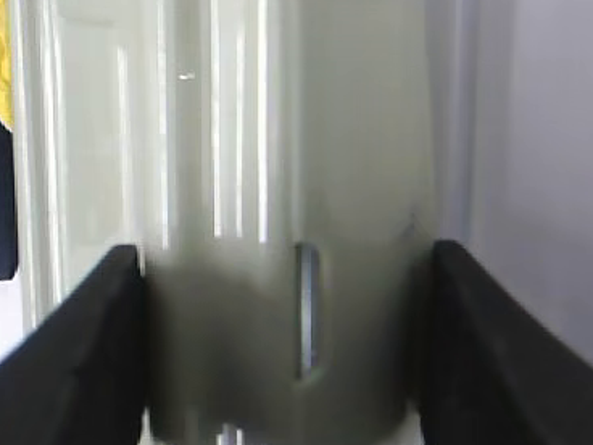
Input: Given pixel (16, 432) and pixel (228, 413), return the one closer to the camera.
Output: Pixel (16, 432)
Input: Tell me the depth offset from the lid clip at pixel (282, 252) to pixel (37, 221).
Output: 2.5 inches
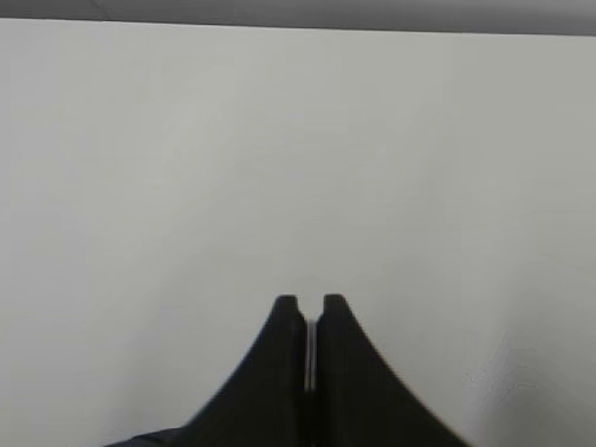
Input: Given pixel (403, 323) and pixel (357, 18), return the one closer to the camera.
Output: Pixel (403, 323)
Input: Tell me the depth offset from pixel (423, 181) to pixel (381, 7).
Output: 3.2 inches
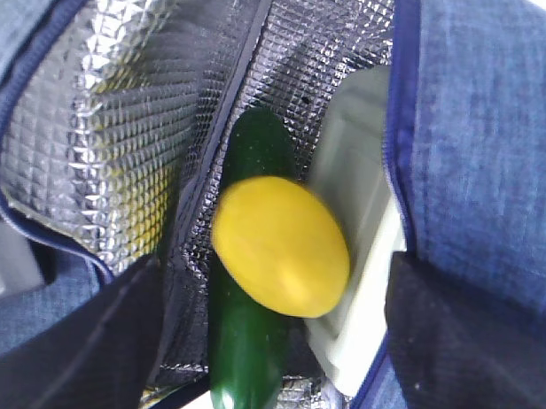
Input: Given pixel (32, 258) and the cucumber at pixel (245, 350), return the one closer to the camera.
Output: Pixel (32, 258)
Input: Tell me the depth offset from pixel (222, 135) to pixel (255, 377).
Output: -3.0 inches
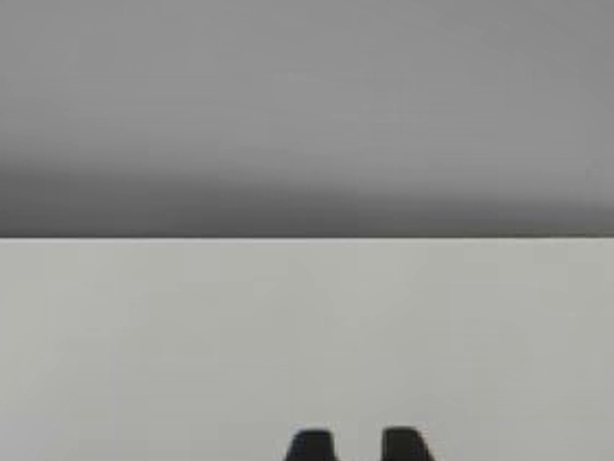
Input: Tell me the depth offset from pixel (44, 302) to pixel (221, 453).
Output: -2.3 inches
